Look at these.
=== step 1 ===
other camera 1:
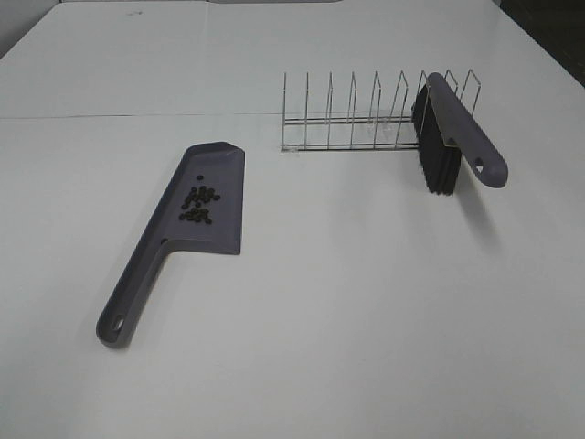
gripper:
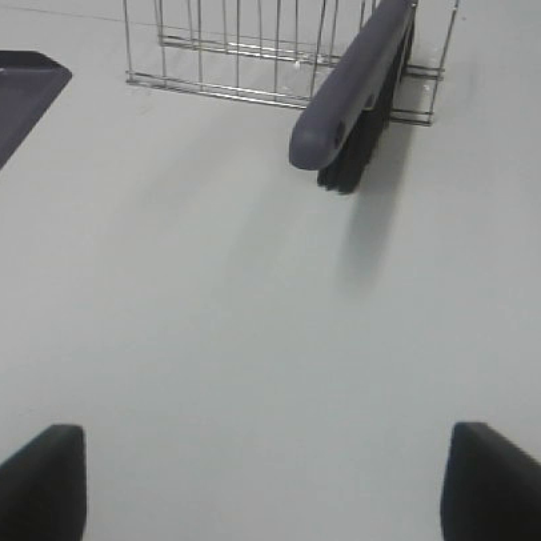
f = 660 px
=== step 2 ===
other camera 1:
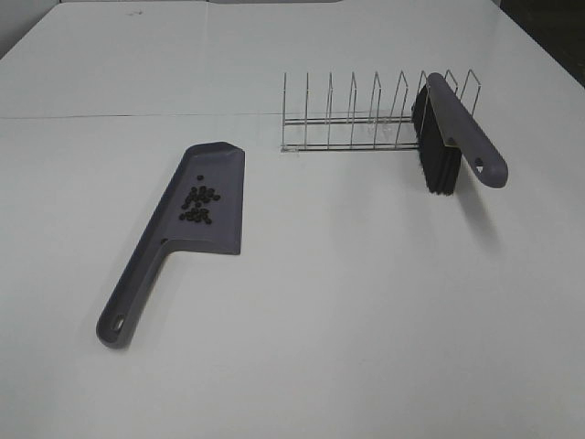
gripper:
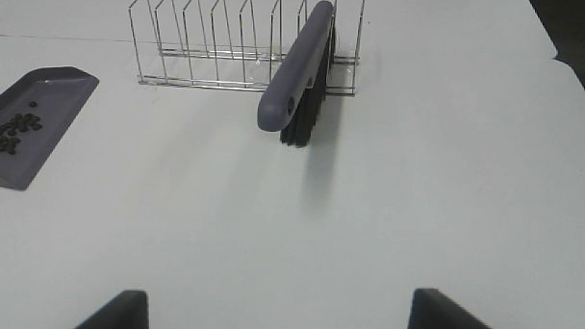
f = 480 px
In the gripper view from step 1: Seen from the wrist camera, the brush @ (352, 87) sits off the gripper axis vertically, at 0.04 m up.
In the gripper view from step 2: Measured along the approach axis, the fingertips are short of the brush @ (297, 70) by 0.37 m.
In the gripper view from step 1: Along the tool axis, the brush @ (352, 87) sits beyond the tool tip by 0.35 m.
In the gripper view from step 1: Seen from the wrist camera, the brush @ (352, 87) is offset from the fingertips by 0.07 m to the right.
